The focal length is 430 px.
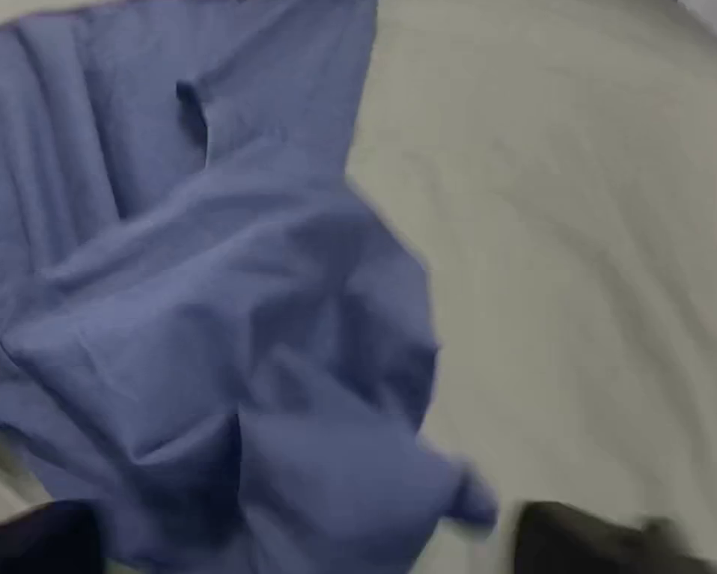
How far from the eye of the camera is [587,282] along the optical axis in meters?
0.187

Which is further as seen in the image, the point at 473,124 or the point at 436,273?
the point at 473,124

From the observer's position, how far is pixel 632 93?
29.5 cm

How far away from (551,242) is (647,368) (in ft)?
0.247

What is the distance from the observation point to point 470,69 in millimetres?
266

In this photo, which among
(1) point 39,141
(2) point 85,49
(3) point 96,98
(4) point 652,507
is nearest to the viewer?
(4) point 652,507

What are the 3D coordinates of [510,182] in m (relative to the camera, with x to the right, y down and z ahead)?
(0.080, -0.054, 0.212)

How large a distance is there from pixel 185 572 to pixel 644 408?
192 mm

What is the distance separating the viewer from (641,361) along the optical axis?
0.169 m

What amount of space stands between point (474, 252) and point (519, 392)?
64 millimetres

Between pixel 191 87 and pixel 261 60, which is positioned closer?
pixel 191 87

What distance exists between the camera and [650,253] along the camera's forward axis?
0.202 meters

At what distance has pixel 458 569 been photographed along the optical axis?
0.123 m

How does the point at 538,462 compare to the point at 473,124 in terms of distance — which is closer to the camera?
the point at 538,462

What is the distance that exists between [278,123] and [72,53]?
213mm

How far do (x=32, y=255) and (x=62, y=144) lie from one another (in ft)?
0.264

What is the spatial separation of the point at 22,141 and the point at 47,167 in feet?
0.147

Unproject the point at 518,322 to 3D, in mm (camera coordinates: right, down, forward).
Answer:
(67, 14, 172)

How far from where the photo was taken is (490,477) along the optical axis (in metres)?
0.139

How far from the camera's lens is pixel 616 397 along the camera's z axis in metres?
0.159

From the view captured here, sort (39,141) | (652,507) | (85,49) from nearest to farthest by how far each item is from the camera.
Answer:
(652,507), (39,141), (85,49)

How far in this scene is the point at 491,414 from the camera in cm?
15.1

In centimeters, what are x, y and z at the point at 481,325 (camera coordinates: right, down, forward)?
(5.0, 1.5, 16.9)
